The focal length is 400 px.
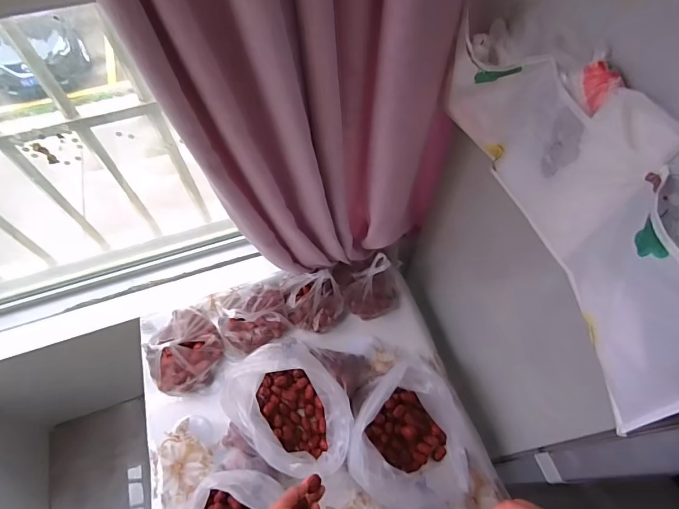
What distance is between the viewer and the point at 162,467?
2.507ft

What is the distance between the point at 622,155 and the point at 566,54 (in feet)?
0.380

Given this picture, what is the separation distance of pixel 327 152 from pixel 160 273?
61.5cm

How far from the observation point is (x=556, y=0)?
38.3cm

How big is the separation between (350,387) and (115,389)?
1125 millimetres

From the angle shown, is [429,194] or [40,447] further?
[40,447]

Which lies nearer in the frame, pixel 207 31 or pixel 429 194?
pixel 207 31

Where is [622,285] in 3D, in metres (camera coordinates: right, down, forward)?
(0.249, 0.027, 0.348)

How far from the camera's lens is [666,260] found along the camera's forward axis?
297mm

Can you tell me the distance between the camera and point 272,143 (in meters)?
0.544

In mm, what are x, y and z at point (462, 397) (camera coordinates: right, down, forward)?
(285, 332, 918)

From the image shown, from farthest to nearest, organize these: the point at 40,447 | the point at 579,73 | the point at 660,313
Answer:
1. the point at 40,447
2. the point at 579,73
3. the point at 660,313

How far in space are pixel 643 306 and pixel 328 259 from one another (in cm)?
59.4

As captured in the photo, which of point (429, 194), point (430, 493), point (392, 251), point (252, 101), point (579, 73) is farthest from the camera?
point (392, 251)

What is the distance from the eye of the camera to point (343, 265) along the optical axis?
0.906 metres

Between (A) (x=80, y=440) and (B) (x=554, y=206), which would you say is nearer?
(B) (x=554, y=206)

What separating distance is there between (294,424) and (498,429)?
0.435 meters

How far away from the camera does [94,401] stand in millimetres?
1409

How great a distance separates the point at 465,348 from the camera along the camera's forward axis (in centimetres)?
90.9

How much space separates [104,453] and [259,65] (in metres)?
1.304

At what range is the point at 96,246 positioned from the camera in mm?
987

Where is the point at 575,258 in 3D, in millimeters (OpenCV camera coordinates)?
(266, 5, 447)

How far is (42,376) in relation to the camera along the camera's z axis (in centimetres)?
123.9
